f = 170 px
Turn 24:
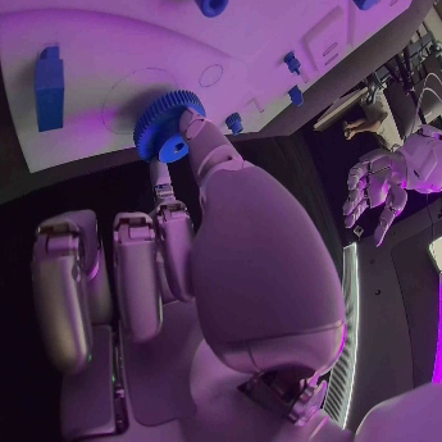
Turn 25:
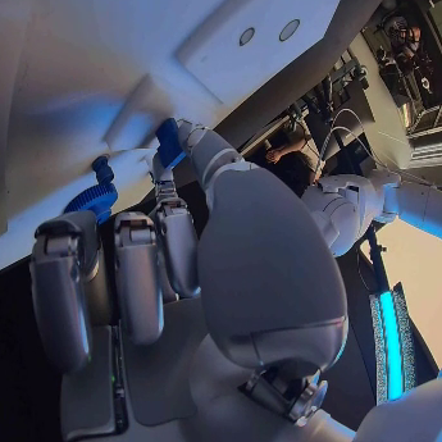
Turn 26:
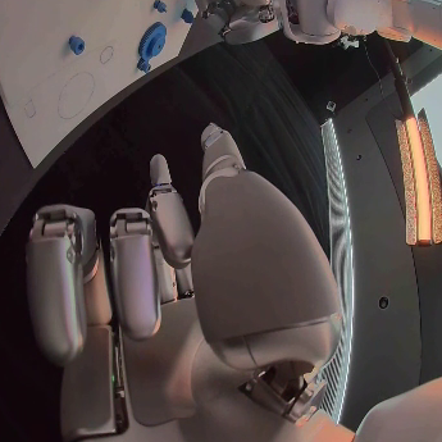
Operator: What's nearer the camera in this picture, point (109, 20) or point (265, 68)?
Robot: point (109, 20)
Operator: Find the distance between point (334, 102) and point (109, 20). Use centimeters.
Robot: roughly 284.4 cm
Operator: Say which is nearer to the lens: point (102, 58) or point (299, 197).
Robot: point (102, 58)
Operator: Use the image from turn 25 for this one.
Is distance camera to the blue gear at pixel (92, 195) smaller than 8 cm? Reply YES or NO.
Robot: NO
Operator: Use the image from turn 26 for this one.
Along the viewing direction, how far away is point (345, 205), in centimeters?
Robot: roughly 148.3 cm
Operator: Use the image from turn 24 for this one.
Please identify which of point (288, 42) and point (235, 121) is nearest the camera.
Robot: point (288, 42)
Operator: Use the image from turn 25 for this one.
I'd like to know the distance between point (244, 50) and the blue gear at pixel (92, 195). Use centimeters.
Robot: roughly 16.5 cm
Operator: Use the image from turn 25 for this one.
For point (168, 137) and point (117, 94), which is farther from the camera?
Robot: point (168, 137)
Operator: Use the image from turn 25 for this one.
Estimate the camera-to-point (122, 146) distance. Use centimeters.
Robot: roughly 11.1 cm
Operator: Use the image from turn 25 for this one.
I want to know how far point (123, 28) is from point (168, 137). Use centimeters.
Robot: roughly 8.1 cm
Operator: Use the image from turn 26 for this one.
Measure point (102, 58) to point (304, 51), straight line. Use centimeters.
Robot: roughly 260.0 cm
